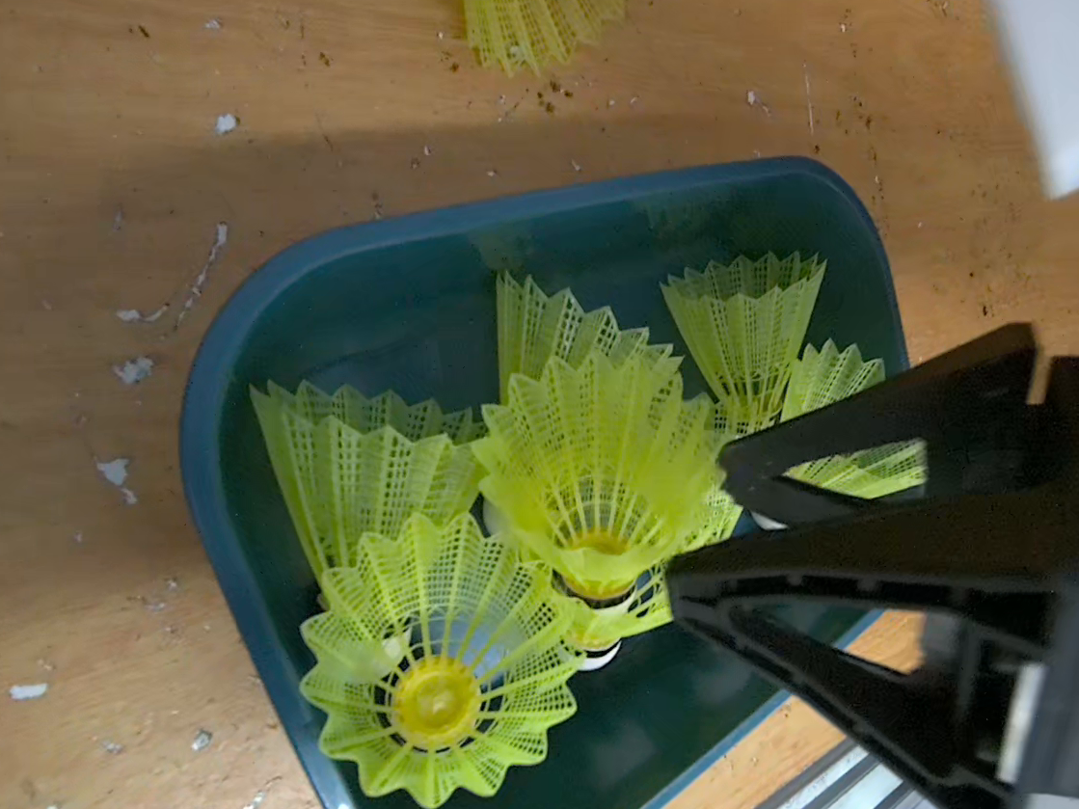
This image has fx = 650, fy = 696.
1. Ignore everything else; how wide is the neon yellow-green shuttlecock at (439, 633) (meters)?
~0.071 m
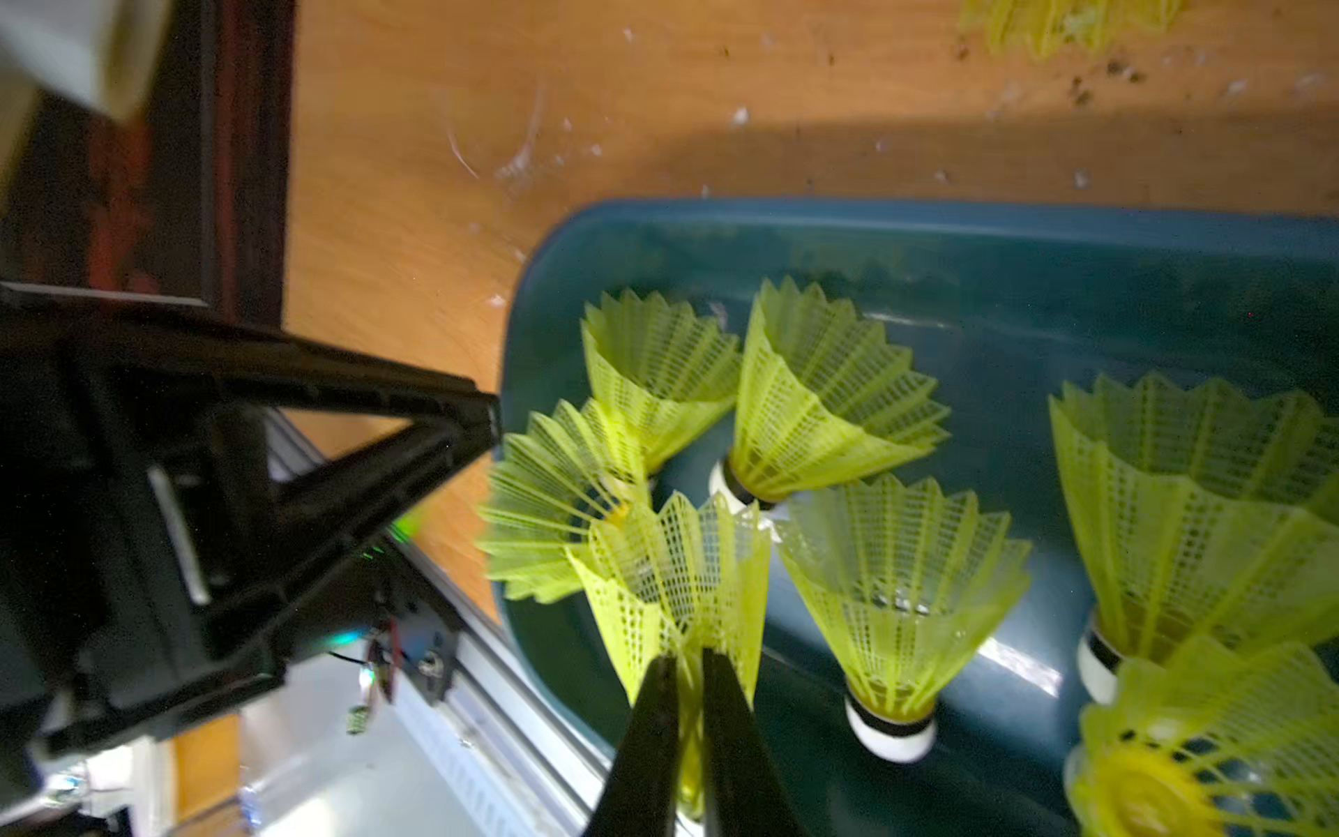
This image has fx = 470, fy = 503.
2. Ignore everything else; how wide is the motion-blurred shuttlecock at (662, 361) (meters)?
~0.050 m
